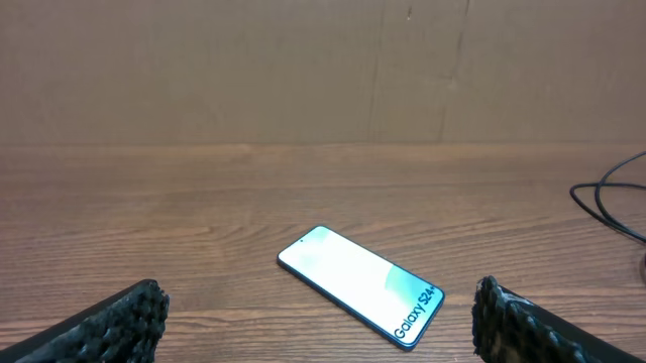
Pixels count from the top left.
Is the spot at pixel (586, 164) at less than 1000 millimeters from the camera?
yes
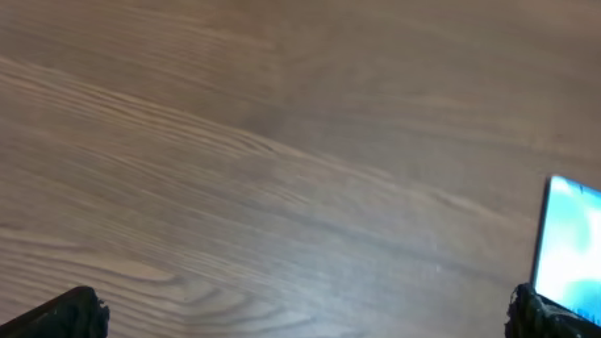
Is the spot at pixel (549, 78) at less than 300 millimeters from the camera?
no
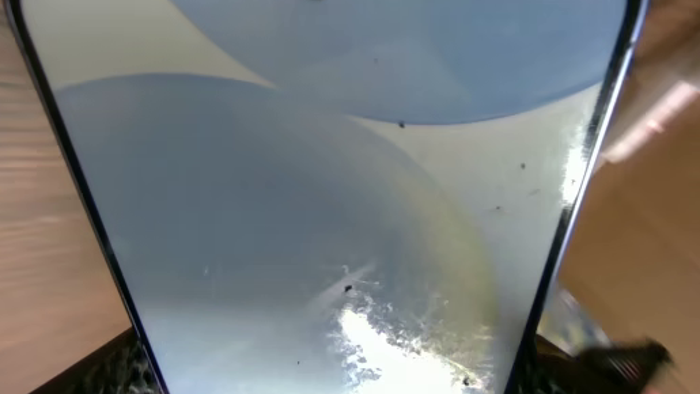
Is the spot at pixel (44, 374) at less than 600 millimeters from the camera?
yes
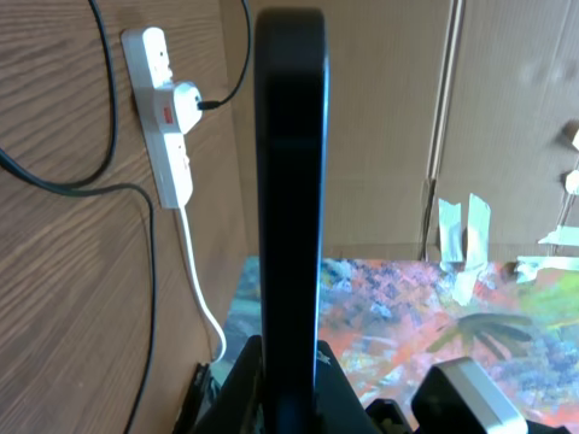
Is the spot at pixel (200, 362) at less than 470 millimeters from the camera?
no
